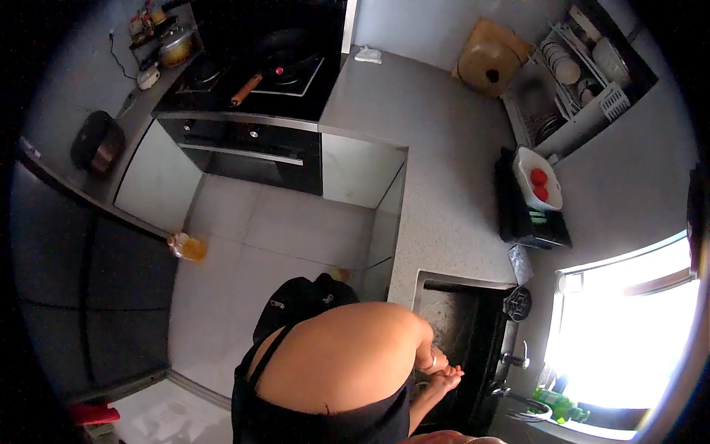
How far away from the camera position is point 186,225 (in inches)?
48.20

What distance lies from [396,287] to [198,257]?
4.011 ft

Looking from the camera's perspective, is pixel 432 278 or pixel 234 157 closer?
pixel 432 278

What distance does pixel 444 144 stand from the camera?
74.3 centimetres

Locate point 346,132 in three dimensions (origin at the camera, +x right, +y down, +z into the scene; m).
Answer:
(-0.038, -0.302, 0.726)

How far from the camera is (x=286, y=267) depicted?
4.472 feet

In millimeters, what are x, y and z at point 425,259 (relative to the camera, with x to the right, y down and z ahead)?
(197, 107, 632)

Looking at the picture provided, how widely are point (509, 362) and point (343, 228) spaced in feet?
3.839

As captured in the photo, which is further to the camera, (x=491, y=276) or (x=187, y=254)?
(x=187, y=254)

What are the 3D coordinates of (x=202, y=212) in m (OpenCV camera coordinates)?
(-1.031, -0.066, 1.261)

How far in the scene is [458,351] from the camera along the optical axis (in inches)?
29.69

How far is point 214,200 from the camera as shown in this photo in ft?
4.261

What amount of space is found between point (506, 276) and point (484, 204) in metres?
0.266

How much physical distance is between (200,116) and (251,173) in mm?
590

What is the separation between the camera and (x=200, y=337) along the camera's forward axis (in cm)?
101.1

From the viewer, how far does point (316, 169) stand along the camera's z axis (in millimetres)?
1046

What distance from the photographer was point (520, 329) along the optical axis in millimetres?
595

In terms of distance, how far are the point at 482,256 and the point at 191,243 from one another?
56.05 inches

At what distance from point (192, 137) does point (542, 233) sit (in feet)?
4.641

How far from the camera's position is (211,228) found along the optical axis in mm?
1301
